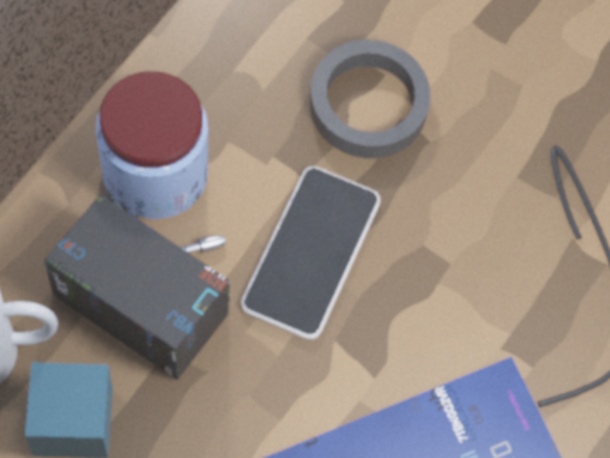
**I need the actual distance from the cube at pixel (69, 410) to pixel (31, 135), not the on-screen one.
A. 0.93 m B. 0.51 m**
A

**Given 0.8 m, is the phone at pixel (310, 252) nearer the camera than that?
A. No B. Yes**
A

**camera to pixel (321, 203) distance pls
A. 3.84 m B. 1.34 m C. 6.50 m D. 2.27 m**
B

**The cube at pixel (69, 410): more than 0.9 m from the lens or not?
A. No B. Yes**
B

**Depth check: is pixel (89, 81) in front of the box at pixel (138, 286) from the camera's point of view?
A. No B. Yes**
A

